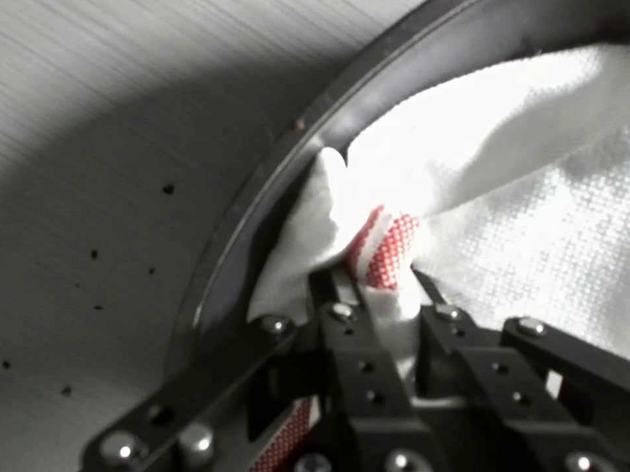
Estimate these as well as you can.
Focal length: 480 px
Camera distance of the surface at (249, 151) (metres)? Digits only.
0.171

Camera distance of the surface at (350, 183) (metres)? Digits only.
0.162

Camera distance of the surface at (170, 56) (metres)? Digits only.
0.161

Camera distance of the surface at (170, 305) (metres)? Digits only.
0.188

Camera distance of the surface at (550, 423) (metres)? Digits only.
0.086

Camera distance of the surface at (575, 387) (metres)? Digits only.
0.114

